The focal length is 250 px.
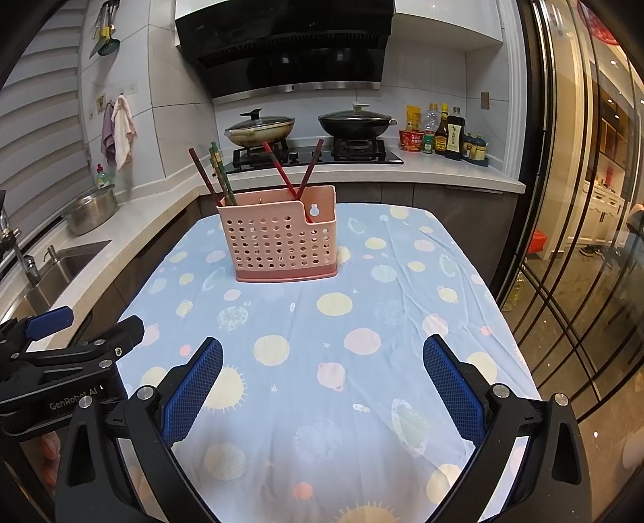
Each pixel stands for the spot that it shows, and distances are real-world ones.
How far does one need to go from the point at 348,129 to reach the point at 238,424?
1015 millimetres

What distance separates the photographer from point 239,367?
29.3cm

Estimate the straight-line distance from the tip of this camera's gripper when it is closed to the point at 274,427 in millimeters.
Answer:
176

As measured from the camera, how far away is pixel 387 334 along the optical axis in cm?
32.7

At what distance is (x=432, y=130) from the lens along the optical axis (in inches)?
42.54

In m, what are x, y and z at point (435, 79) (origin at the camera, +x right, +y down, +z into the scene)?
(0.617, -1.060, 0.974)

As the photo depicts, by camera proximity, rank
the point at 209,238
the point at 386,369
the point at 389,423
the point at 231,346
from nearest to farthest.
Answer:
the point at 389,423 < the point at 386,369 < the point at 231,346 < the point at 209,238

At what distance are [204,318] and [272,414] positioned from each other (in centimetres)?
19.9

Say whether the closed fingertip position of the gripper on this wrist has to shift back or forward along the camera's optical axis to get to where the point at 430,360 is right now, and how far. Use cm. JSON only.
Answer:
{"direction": "back", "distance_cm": 2.7}

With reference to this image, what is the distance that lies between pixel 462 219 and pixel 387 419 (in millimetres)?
887

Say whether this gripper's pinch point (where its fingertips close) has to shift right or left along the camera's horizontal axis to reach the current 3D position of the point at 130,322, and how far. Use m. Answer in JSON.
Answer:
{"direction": "left", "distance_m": 0.123}

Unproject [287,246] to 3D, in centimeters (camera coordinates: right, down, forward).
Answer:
(-5.8, -3.7, 39.3)

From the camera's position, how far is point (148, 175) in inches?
30.37

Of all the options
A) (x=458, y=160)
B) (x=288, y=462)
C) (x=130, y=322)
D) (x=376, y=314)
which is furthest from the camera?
(x=458, y=160)

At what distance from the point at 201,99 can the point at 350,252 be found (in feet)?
3.82

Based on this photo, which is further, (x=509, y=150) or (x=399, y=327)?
(x=509, y=150)

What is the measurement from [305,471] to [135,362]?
0.29 m

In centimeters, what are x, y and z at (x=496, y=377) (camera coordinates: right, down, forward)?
(22.9, 14.2, 24.9)

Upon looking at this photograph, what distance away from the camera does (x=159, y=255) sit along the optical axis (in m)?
0.62

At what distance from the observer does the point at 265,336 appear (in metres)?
0.34

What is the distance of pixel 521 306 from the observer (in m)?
0.99

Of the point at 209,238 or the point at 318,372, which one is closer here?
the point at 318,372

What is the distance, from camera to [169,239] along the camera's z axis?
664 millimetres

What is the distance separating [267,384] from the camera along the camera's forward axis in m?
0.27

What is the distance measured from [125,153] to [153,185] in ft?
0.64

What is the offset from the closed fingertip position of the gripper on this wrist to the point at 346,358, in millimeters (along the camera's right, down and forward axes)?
(28, 75, 172)

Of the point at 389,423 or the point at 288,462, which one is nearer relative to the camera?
the point at 288,462
